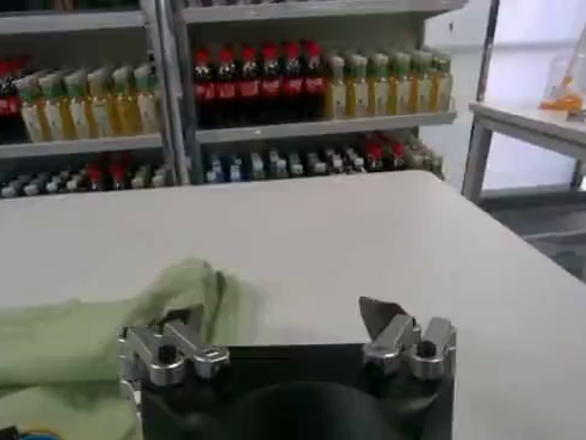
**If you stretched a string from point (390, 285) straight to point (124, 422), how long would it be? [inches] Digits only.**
9.9

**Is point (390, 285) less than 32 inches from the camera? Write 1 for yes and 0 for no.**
1

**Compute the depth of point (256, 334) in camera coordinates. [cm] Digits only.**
32.1

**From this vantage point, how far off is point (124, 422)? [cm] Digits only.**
24.6

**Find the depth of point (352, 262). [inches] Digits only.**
16.5

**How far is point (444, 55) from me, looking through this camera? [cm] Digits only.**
135.5

